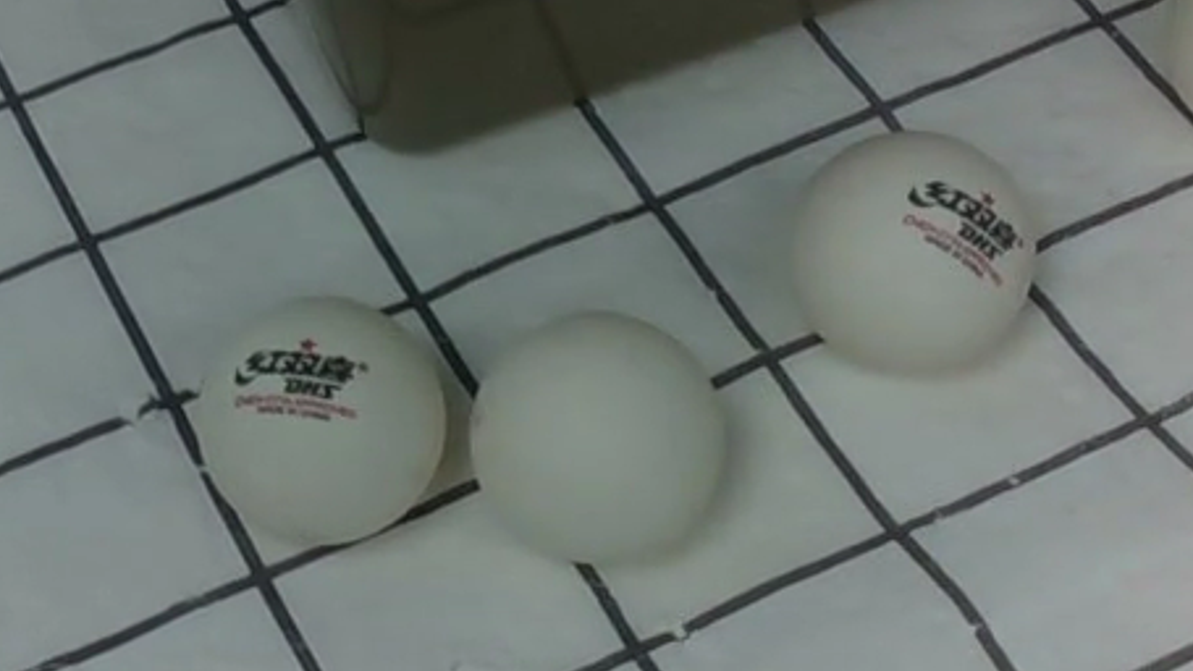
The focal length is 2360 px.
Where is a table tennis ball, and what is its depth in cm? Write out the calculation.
Location: (593, 410)
Opposite edges: (482, 382), (712, 497)
Size in pixels = sqrt((712 - 482)**2 + (497 - 382)**2) = 257 px
Physical size ~ 3.9 cm
Depth = focal length * physical size / size in pixels = 2360 * 3.9 / 257 = 35.8 cm
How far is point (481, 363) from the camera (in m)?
0.406
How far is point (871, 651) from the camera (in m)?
0.368
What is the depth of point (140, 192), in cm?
43.4
